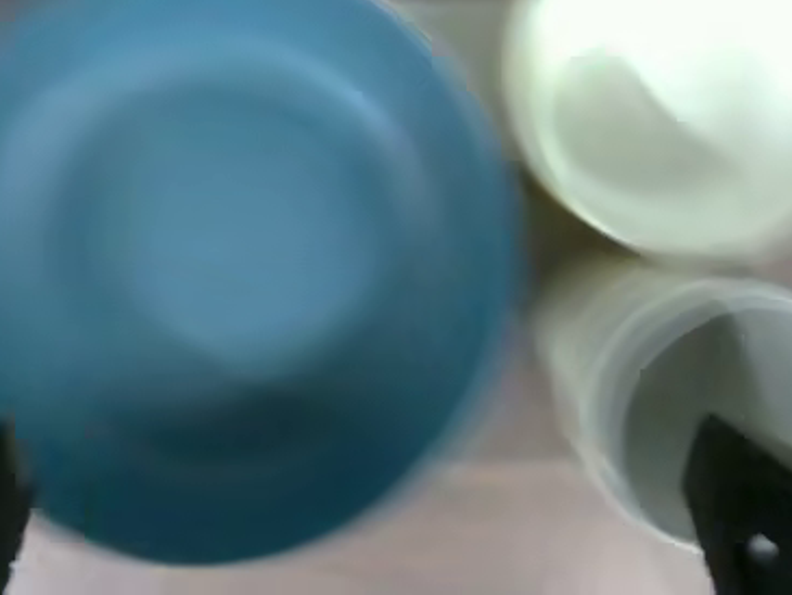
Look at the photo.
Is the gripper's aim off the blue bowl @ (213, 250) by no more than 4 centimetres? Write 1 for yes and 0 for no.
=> 0
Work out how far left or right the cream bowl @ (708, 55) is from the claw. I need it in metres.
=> 0.132 metres right
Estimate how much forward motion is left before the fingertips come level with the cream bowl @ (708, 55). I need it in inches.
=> around 7.8 inches
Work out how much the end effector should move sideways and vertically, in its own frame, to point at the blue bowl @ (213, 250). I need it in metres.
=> 0.060 metres left, 0.067 metres down
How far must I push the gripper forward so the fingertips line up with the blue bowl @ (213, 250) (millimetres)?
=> around 173 millimetres
